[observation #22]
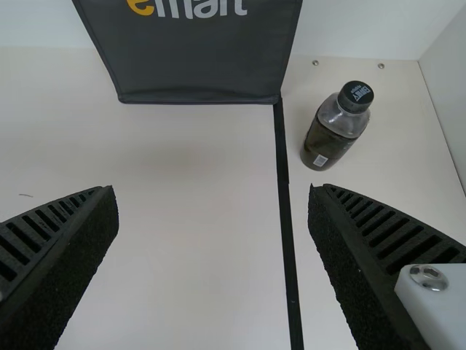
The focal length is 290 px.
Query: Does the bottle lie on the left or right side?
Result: Right.
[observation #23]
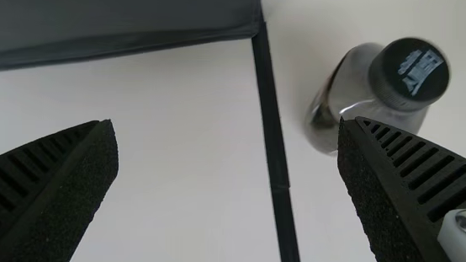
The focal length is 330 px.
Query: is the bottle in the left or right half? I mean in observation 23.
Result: Right.
